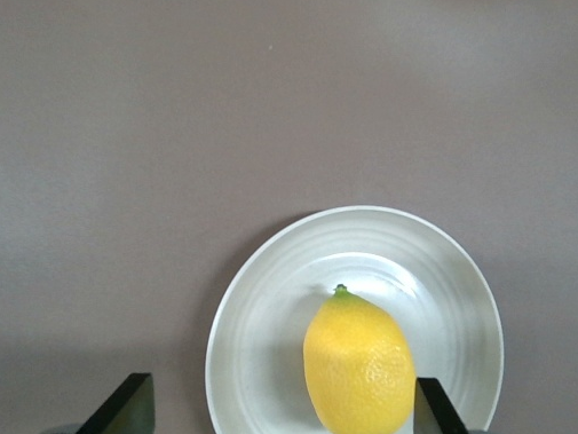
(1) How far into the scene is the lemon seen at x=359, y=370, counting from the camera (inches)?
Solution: That's 9.3 in.
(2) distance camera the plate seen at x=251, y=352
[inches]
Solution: I'd estimate 10.8 in.
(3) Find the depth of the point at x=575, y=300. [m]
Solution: About 0.335 m.
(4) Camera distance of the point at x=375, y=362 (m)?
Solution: Roughly 0.237 m from the viewpoint.
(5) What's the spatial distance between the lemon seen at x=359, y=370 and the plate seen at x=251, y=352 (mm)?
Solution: roughly 73 mm
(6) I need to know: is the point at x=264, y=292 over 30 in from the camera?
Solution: no
